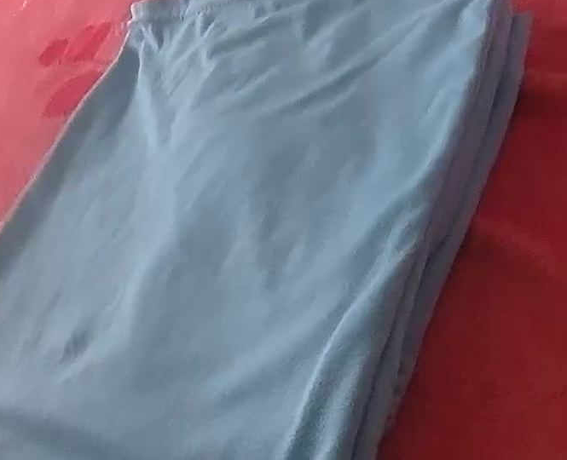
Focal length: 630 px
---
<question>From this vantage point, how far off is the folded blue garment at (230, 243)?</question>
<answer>22.7 cm</answer>
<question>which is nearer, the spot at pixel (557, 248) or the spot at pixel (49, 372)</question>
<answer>the spot at pixel (557, 248)</answer>
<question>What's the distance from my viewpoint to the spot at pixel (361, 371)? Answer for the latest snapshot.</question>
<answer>16.6 cm</answer>
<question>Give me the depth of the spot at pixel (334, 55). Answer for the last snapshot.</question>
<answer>26.1 cm</answer>
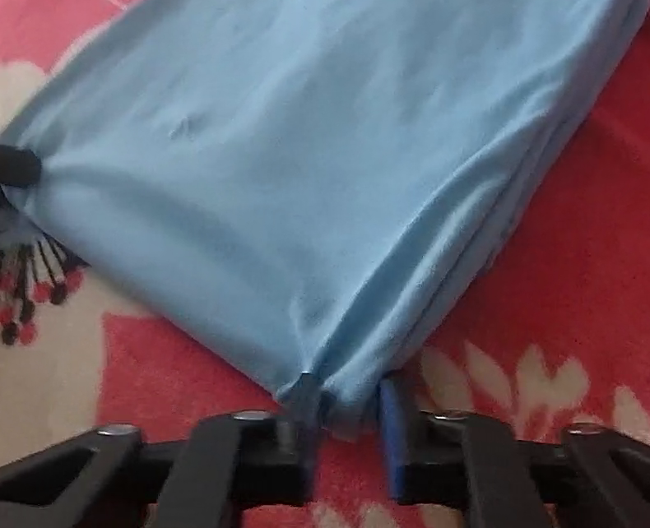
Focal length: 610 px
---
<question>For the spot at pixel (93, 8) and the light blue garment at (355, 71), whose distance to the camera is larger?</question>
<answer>the spot at pixel (93, 8)</answer>
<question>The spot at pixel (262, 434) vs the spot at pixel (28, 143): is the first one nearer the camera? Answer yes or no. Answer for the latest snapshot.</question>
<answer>yes</answer>
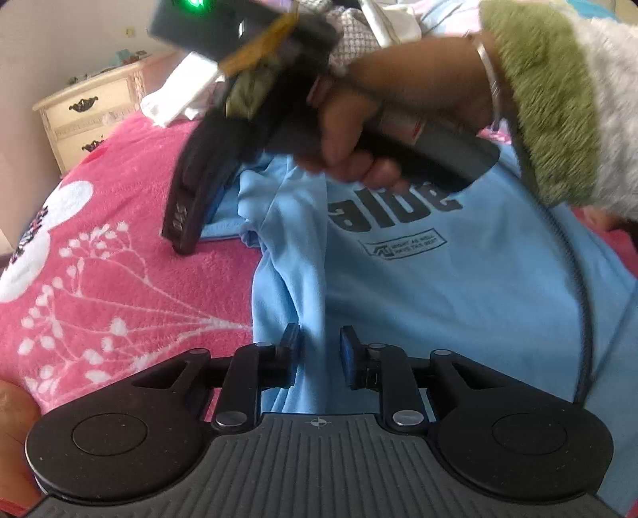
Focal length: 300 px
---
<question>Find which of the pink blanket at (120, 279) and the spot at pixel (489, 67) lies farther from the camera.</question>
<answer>the pink blanket at (120, 279)</answer>
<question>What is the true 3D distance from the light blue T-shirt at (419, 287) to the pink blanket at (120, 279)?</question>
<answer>22.1 cm</answer>
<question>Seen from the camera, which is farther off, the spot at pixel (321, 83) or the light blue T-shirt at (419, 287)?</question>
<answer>the light blue T-shirt at (419, 287)</answer>
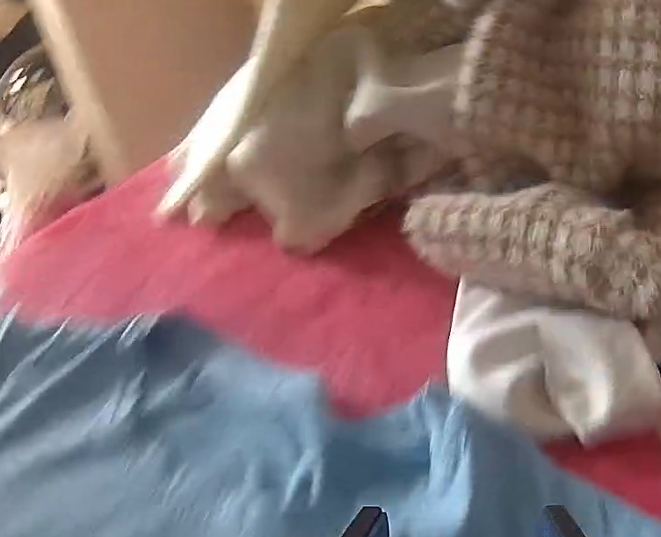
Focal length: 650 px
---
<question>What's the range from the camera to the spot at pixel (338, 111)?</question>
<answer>38.7 cm</answer>
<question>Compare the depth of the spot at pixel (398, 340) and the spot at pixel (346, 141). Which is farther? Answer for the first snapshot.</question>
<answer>the spot at pixel (346, 141)</answer>
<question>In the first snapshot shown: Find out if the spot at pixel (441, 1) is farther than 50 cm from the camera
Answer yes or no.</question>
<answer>no</answer>
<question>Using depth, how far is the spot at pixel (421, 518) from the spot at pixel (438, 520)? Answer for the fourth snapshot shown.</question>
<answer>0.8 cm</answer>
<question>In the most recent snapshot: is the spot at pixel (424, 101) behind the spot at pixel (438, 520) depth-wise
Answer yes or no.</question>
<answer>yes</answer>
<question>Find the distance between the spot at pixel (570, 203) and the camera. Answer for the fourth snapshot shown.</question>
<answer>27.9 cm</answer>
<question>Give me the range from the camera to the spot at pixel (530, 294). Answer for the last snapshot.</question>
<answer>29.2 cm</answer>
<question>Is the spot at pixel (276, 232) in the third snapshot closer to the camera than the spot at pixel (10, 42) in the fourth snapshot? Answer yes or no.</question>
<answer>yes</answer>
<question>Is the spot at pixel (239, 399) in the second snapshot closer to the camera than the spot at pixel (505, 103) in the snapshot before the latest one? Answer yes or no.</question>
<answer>no</answer>
